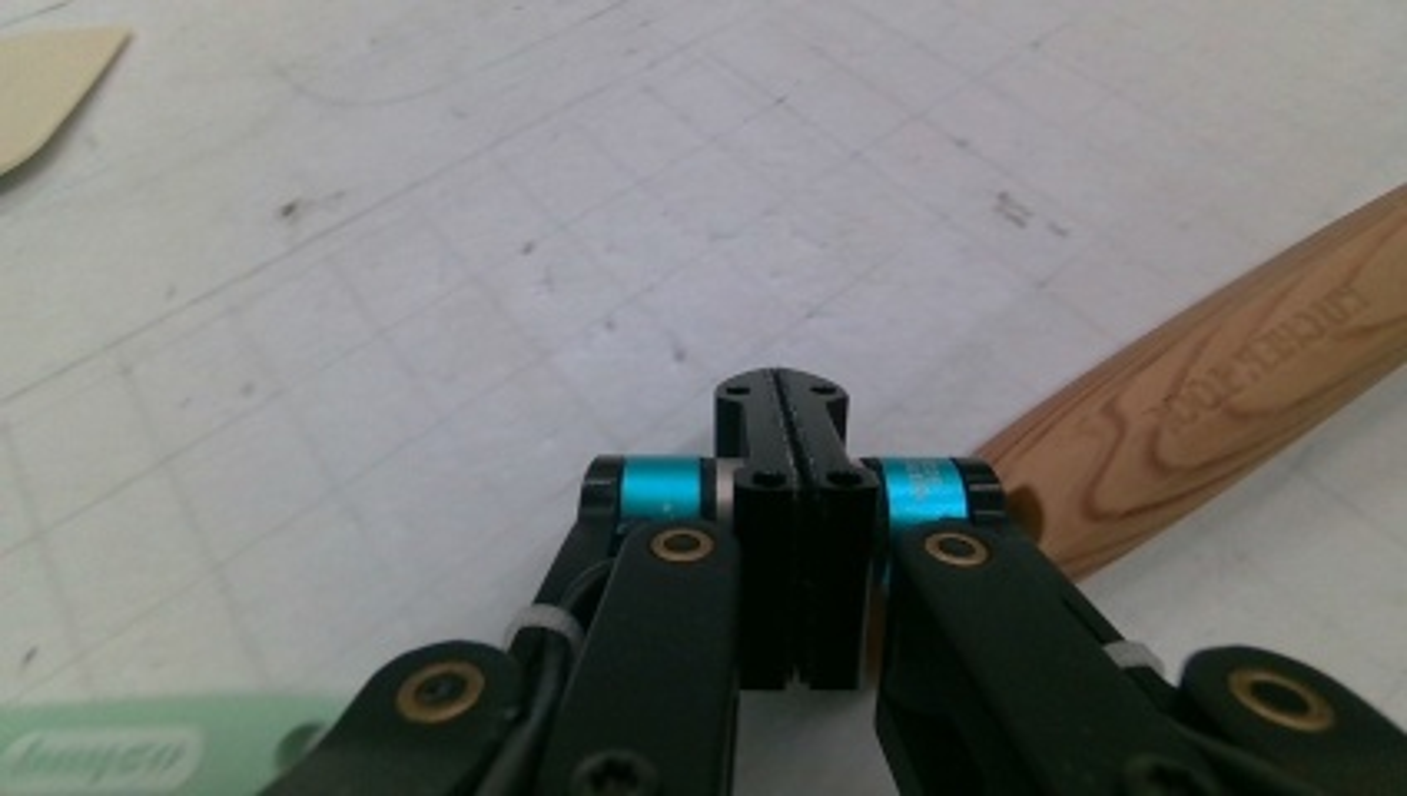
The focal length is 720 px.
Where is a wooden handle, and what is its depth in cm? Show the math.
Position in the image: (1166, 422)
Endpoints: (1184, 310), (1273, 450)
Apparent size = √((1273 - 1184)² + (450 - 310)²) = 166 px
Actual size ≈ 2.3 cm
Depth = focal length · actual size / apparent size = 720 · 2.3 / 166 = 10.0 cm
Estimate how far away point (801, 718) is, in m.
0.093
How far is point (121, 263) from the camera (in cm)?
14.1
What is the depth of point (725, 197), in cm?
14.5
